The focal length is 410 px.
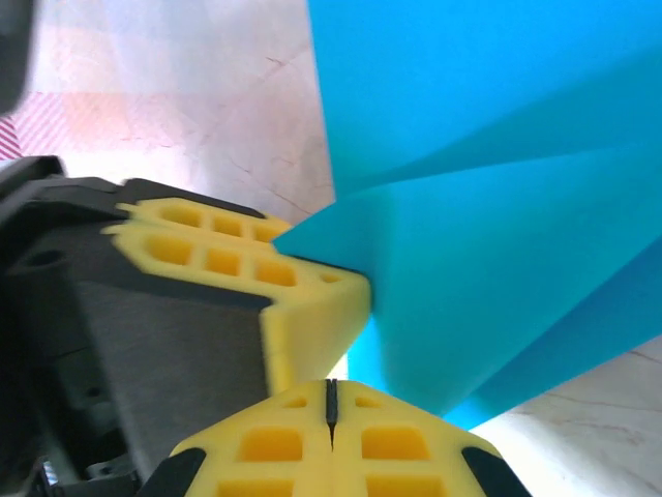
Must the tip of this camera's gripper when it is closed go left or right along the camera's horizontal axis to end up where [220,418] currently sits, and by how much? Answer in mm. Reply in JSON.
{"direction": "left", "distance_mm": 25}

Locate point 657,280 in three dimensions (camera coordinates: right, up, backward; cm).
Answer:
(5.3, -0.5, -6.5)

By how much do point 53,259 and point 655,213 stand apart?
0.345 ft

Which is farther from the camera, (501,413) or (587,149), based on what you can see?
(501,413)

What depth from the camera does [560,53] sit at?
67mm

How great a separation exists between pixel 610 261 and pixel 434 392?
49 mm

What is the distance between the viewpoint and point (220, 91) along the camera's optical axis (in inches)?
5.79

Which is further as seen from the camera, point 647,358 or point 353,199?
point 353,199

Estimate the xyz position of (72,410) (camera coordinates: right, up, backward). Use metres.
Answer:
(-0.056, -0.035, -0.089)

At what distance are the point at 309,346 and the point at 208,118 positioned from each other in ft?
0.350

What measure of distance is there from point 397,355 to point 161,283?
0.060 meters

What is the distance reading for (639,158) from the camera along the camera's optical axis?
0.063m

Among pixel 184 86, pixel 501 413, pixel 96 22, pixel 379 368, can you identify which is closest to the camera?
pixel 501 413

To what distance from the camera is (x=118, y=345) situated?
75 mm

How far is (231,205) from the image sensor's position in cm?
11.8

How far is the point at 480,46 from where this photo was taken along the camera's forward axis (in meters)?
0.075

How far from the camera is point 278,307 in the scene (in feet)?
0.268

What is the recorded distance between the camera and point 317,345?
0.310 feet

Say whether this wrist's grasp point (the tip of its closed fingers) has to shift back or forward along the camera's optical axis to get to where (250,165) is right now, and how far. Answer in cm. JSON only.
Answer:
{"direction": "forward", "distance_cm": 5.1}

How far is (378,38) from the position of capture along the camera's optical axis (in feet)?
0.297

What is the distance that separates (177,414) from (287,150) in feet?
0.265

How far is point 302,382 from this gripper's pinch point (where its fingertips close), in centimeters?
0.8

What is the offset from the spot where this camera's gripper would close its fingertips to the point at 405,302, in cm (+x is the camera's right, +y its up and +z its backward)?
(1.8, 2.2, -0.5)

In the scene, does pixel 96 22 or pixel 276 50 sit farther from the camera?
pixel 96 22

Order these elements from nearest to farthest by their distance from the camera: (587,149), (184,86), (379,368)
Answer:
(587,149) < (379,368) < (184,86)

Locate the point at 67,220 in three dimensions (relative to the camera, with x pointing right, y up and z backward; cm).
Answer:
(-5.8, 0.7, -9.1)

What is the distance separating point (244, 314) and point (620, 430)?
75 mm
